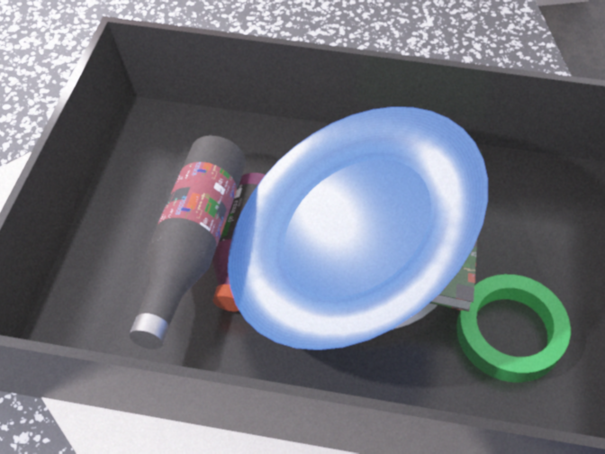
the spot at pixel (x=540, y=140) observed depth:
0.841 meters.
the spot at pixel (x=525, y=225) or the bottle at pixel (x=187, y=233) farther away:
The spot at pixel (x=525, y=225).
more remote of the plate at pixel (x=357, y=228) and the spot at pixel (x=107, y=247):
The spot at pixel (x=107, y=247).
